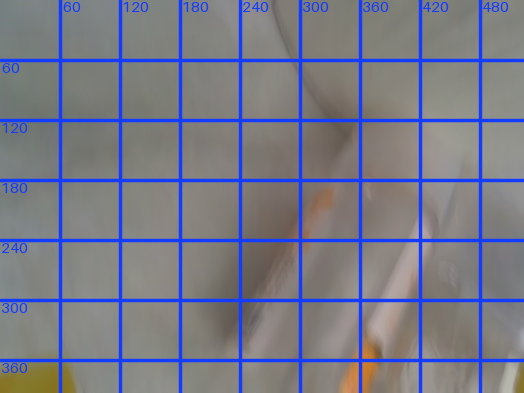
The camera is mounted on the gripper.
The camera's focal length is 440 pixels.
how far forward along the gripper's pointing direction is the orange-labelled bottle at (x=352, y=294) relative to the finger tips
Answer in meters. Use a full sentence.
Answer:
Measured along the approach axis, the fingertips are short of the orange-labelled bottle at (x=352, y=294) by 0.07m.
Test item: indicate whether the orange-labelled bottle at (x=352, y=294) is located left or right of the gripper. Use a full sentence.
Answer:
Compared with the jaws, the orange-labelled bottle at (x=352, y=294) is off to the right.
